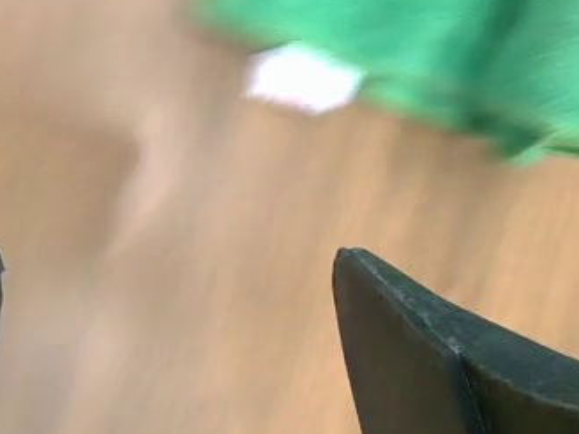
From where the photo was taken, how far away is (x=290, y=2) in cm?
20.9

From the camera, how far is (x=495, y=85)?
0.738 ft

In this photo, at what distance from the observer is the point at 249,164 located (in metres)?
0.22

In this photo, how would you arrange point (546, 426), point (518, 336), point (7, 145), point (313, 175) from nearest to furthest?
1. point (546, 426)
2. point (518, 336)
3. point (7, 145)
4. point (313, 175)

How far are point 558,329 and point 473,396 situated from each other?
0.26 m

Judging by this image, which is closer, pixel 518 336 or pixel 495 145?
pixel 518 336

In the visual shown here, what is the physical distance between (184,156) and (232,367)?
0.08 m

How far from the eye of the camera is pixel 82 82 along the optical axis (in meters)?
0.19

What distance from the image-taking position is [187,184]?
215 millimetres

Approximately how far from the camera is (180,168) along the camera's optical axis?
0.696 feet

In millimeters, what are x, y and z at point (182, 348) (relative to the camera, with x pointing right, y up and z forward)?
(-36, -43, 229)

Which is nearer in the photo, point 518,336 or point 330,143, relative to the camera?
point 518,336

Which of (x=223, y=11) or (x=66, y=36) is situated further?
(x=223, y=11)

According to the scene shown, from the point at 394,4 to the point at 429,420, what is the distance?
0.16 metres

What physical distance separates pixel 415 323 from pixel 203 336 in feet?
0.46

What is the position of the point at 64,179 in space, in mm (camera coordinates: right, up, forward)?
(-66, 11, 195)

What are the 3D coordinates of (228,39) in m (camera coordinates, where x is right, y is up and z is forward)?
(-0.019, 0.054, 0.209)

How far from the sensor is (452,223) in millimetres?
272

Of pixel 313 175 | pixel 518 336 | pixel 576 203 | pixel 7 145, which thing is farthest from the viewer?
pixel 576 203

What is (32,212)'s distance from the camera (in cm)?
19.3

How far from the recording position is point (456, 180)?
26.8 cm

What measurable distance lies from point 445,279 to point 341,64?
10.0cm
